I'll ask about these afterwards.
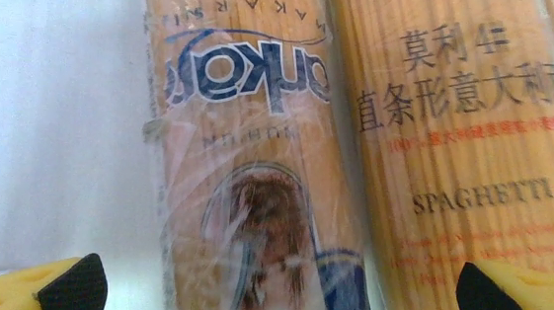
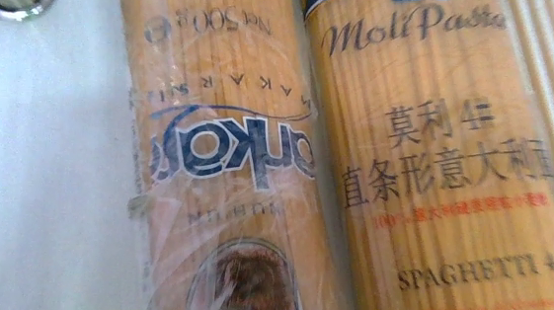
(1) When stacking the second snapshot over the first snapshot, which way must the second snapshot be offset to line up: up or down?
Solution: up
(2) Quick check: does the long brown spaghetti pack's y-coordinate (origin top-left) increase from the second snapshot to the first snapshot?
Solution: no
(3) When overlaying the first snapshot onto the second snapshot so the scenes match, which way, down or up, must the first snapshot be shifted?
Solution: down
